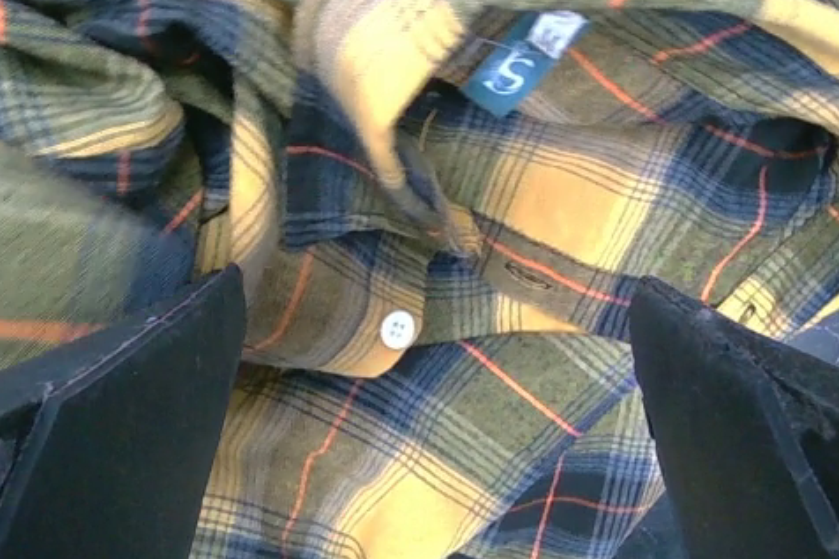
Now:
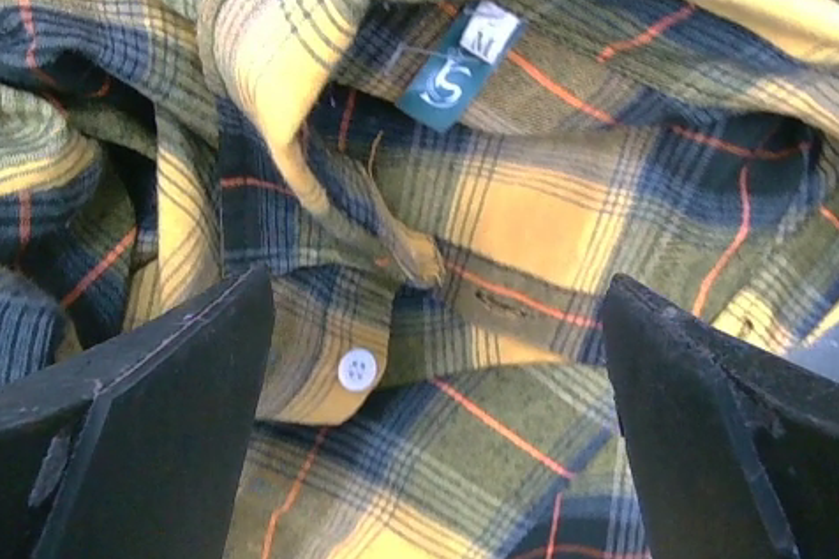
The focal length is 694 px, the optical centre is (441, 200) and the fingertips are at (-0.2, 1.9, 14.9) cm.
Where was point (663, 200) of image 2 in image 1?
[688, 191]
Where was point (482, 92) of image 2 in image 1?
[540, 83]
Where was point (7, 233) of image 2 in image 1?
[108, 187]
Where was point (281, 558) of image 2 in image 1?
[314, 495]
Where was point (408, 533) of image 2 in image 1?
[429, 478]
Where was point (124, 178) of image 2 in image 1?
[192, 138]
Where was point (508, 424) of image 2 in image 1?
[526, 385]
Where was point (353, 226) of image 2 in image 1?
[417, 201]
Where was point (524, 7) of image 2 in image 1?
[593, 11]
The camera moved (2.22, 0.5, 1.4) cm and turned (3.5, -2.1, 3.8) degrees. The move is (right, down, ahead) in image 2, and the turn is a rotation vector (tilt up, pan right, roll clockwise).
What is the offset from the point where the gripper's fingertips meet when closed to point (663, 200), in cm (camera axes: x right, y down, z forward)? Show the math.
In image 1: (688, 191)
Lens distortion: small
Without the rotation = (688, 191) rotated by (-3.5, 2.1, -3.8) degrees = (717, 216)
Disparity in x = 717 − 663 = 54 px
Pixels from centre = 717 − 441 = 276 px
Depth = (focal length × move right − pixels from centre × move ahead) ÷ disparity = (694 × 2.22 − 276 × 1.4) ÷ 54 = (1540.68 − 386.4) ÷ 54 = 1154.28 ÷ 54 = 21.4 cm
Right of the camera = (x − centre x) × depth ÷ focal length = (663 − 441) × 21.4 ÷ 694 = 6.8 cm
Down from the camera = (y − centre y) × depth ÷ focal length = (200 − 200) × 21.4 ÷ 694 = 0.0 cm
Offset = (right, down, depth) − fingertips = (6.8, 0.0, 21.4) − (-0.2, 1.9, 14.9) = (7.0, -1.9, 6.5) cm
Would the fingertips close on that exact spot? no
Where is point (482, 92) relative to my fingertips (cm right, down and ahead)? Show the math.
In image 1: (540, 83)
Lens distortion: small
Without the rotation = (540, 83) rotated by (-3.5, 2.1, -3.8) degrees = (559, 119)
Disparity in x = 559 − 482 = 77 px
Pixels from centre = 559 − 441 = 118 px
Depth = (focal length × move right − pixels from centre × move ahead) ÷ disparity = (694 × 2.22 − 118 × 1.4) ÷ 77 = (1540.68 − 165.2) ÷ 77 = 1375.48 ÷ 77 = 17.9 cm
Right of the camera = (x − centre x) × depth ÷ focal length = (482 − 441) × 17.9 ÷ 694 = 1.1 cm
Down from the camera = (y − centre y) × depth ÷ focal length = (92 − 200) × 17.9 ÷ 694 = -2.8 cm
Offset = (right, down, depth) − fingertips = (1.1, -2.8, 17.9) − (-0.2, 1.9, 14.9) = (1.3, -4.7, 3.0) cm
Would the fingertips close on that exact spot? no
